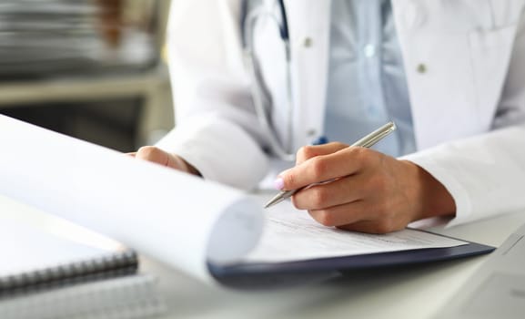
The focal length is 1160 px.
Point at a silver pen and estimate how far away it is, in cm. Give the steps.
Location: (359, 143)
Opposite edges: (265, 207), (395, 124)
Size in the image = √((395 − 265)² + (207 − 124)²) = 154 px
True size ≈ 14.5 cm
Distance from the camera = focal length × true size / size in the image = 1160 × 14.5 / 154 = 109.2 cm
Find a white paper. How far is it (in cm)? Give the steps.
Location: (329, 241)
Opposite edges: (262, 238), (466, 243)
Size in the image = √((466 − 262)² + (243 − 238)²) = 204 px
True size ≈ 17.2 cm
Distance from the camera = focal length × true size / size in the image = 1160 × 17.2 / 204 = 97.8 cm
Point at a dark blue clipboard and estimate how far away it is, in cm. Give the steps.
Location: (352, 262)
Opposite edges: (210, 272), (494, 248)
Size in the image = √((494 − 210)² + (272 − 248)²) = 285 px
True size ≈ 22.0 cm
Distance from the camera = focal length × true size / size in the image = 1160 × 22.0 / 285 = 89.5 cm
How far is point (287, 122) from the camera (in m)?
1.361
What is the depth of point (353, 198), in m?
1.031
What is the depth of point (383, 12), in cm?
133.0
